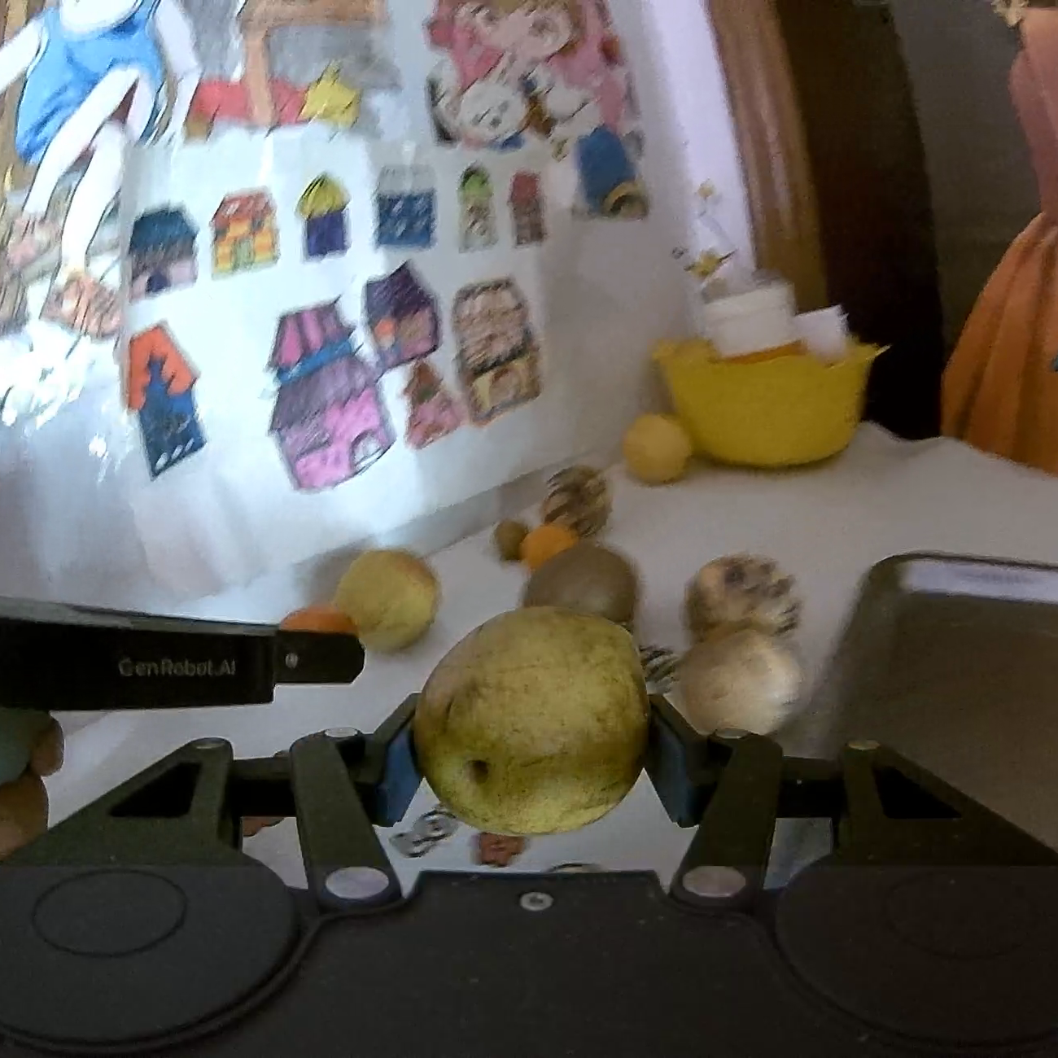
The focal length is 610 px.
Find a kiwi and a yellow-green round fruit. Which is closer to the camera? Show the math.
Kiwi: pixel (586, 578), depth ≈ 28.0 cm
Yellow-green round fruit: pixel (531, 721), depth ≈ 10.6 cm
Comparison: 10.6 < 28.0
Closer: yellow-green round fruit
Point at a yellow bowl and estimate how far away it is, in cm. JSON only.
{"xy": [794, 409], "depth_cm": 43.9}
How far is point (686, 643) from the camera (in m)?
0.294
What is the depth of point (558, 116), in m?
0.424
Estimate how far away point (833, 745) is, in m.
0.205
